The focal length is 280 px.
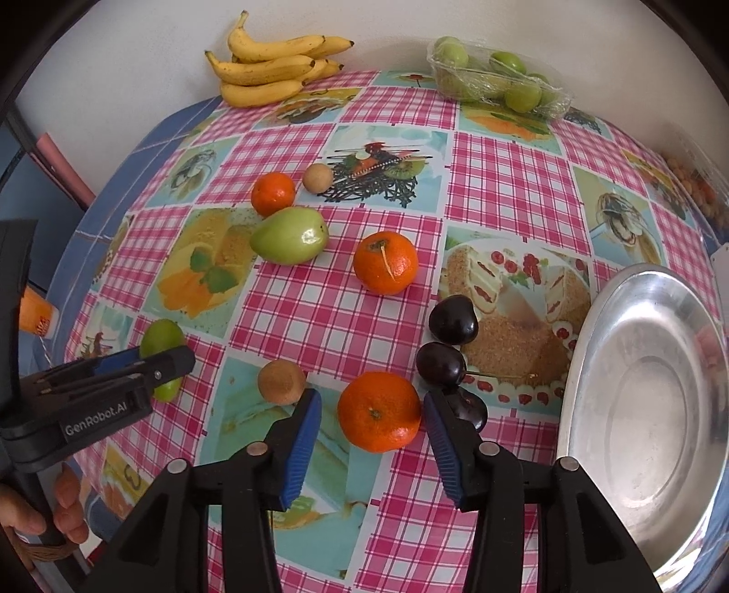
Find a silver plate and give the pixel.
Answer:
[647, 411]

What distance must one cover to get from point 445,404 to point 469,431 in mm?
19

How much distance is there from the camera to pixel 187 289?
0.197 m

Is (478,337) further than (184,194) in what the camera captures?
No

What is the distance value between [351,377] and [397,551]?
10.7cm

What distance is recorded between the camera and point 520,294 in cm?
16.1

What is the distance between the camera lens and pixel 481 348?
0.153m

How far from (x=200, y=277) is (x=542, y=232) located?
0.894 ft

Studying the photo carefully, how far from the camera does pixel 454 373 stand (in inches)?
5.12

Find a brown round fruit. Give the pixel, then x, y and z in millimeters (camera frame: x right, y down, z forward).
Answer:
[281, 381], at (-46, 31, 140)

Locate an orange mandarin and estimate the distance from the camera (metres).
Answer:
[379,412], 0.116 metres

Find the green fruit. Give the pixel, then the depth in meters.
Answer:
(162,340), 0.154 meters

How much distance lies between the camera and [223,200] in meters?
0.228

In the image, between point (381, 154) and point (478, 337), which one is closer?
point (478, 337)

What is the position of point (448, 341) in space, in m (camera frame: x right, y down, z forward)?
(0.043, 0.011, 0.147)

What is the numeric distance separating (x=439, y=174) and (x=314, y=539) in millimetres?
275

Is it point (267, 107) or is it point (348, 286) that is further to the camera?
point (267, 107)

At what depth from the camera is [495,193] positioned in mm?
193

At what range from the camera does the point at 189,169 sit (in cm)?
26.9

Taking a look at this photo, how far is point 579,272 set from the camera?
16.0cm

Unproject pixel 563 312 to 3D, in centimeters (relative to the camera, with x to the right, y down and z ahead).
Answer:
(12.8, -0.6, 15.3)
